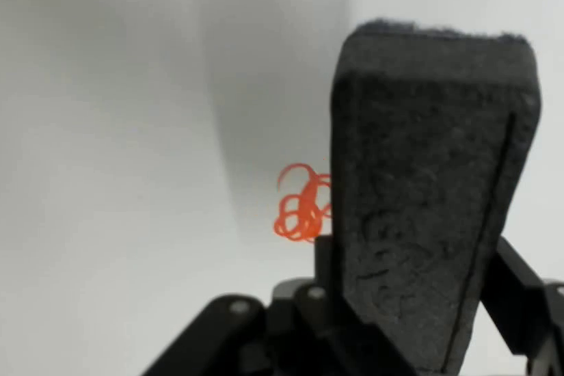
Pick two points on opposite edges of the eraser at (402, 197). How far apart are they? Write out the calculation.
True size: about 4.8 cm
Edges: (331, 189), (508, 210)
Size in pixels = sqrt((508 - 331)^2 + (210 - 189)^2) = 178 px
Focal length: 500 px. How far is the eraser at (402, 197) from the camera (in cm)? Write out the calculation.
Depth = focal length * true size / size in pixels = 500 * 4.8 / 178 = 13.5 cm
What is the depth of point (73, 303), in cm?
34.4
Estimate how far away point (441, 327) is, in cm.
16.2
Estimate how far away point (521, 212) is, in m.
0.29
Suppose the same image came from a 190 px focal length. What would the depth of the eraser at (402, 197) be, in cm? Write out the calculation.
Depth = focal length * true size / size in pixels = 190 * 4.8 / 178 = 5.1 cm
